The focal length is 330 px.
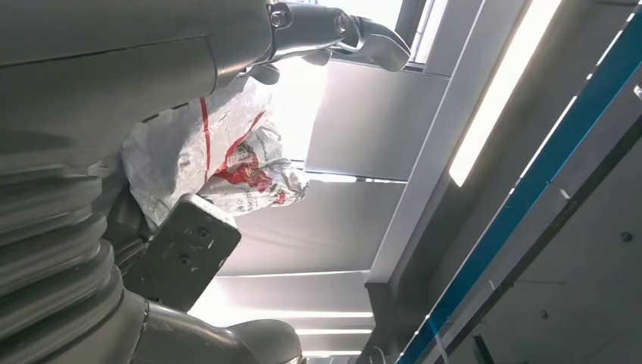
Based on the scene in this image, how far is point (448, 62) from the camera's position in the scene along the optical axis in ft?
9.797

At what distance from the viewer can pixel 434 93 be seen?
3170 mm

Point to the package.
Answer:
[219, 151]
